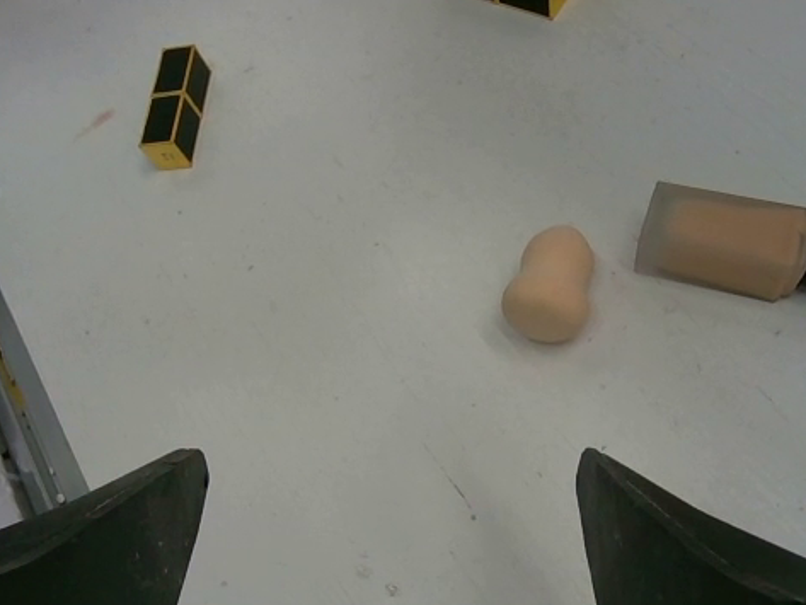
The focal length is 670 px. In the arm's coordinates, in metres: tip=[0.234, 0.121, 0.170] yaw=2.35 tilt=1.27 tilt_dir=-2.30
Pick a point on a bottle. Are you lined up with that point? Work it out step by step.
Bottle: at (764, 249)
Spot straight below the gripper: (472, 562)
Error right in the image ≈ 0.130 m
Error up in the image ≈ 0.120 m
Image right, in the arm's axes = (cos(yaw), sin(yaw)) = (cos(2.35), sin(2.35)) = (-0.703, 0.711)
Image up, in the arm's axes = (-sin(yaw), cos(yaw)) = (-0.711, -0.703)
Move = error right × image right + error up × image up = 0.130 × (-0.703, 0.711) + 0.120 × (-0.711, -0.703) = (-0.177, 0.008) m
New position = tip + move = (0.234, 0.121) + (-0.177, 0.008) = (0.057, 0.129) m
Distance to move = √((-0.177)² + 0.008²) = 0.177 m
Lined up (within 0.02 m)? 0.177 ≥ 0.02, so no
